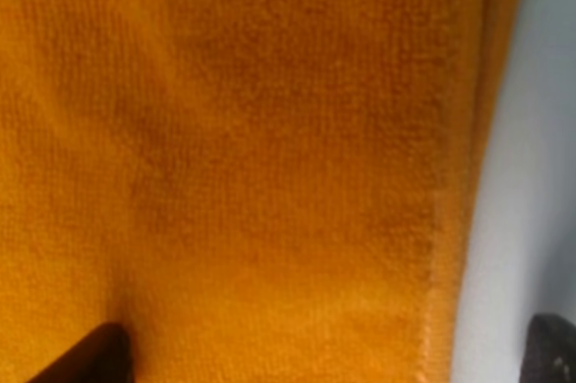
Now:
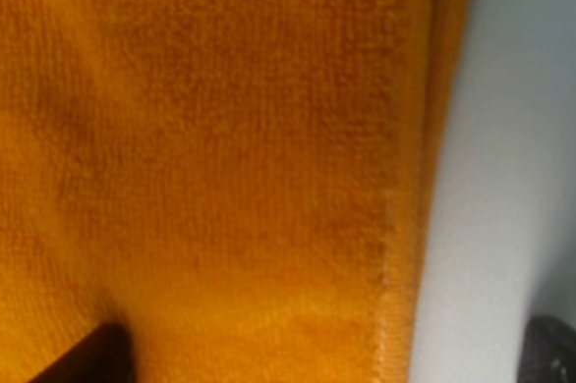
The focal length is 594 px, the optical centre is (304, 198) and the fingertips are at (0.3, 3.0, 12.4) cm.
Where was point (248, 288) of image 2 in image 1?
[303, 282]
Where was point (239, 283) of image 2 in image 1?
[295, 278]
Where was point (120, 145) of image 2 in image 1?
[189, 148]
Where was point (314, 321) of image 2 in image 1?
[363, 316]
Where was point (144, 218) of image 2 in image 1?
[209, 215]
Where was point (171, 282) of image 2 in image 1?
[231, 276]
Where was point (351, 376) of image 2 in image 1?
[396, 370]
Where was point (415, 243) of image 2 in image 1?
[461, 242]
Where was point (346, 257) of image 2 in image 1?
[396, 254]
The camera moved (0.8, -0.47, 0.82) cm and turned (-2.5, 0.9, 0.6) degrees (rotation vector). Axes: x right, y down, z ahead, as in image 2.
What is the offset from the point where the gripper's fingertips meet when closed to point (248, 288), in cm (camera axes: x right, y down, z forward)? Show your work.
In image 1: (303, 282)
Lens distortion: small
With the camera's turn undone = (303, 282) rotated by (2.5, -0.9, -0.6) degrees = (294, 256)
Shift in x = 294 − 248 = 46 px
Pixels from centre = 294 − 304 = -10 px
Depth = (focal length × move right − pixels from centre × move ahead) / shift = (594 × 0.8 − (-10) × 0.82) / 46 = (475.2 − (-8.2)) / 46 = 483.4 / 46 = 10.5 cm
Right of the camera = (x − centre x) × depth / focal length = (248 − 304) × 10.5 / 594 = -1.0 cm
Down from the camera = (y − centre y) × depth / focal length = (288 − 198) × 10.5 / 594 = 1.6 cm
Offset = (right, down, depth) − fingertips = (-1.0, 1.6, 10.5) − (0.3, 3.0, 12.4) = (-1.3, -1.4, -1.9) cm
Between the fingers? no
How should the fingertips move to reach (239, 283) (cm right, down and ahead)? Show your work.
In image 1: (295, 278)
Lens distortion: small
With the camera's turn undone = (295, 278) rotated by (2.5, -0.9, -0.6) degrees = (286, 252)
Shift in x = 286 − 239 = 47 px
Pixels from centre = 286 − 304 = -18 px
Depth = (focal length × move right − pixels from centre × move ahead) / shift = (594 × 0.8 − (-18) × 0.82) / 47 = (475.2 − (-14.76)) / 47 = 489.96 / 47 = 10.4 cm
Right of the camera = (x − centre x) × depth / focal length = (239 − 304) × 10.4 / 594 = -1.1 cm
Down from the camera = (y − centre y) × depth / focal length = (283 − 198) × 10.4 / 594 = 1.5 cm
Offset = (right, down, depth) − fingertips = (-1.1, 1.5, 10.4) − (0.3, 3.0, 12.4) = (-1.4, -1.5, -2.0) cm
Between the fingers? no
